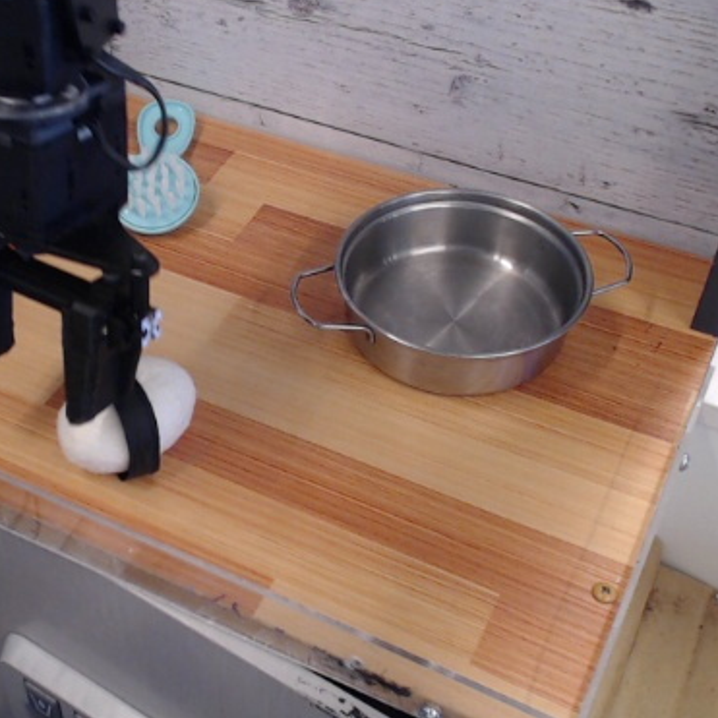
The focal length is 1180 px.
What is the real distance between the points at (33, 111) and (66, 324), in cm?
6.9
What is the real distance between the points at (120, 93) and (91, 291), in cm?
6.6
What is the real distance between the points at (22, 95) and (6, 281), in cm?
7.4
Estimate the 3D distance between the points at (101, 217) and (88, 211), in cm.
0.5
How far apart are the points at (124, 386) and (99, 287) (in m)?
0.049
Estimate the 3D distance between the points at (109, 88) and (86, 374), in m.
0.093
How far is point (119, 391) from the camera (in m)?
0.411
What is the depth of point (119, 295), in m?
0.376
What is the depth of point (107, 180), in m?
0.394
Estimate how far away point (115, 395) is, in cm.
41.0
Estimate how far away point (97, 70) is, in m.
0.389
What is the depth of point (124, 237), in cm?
38.1
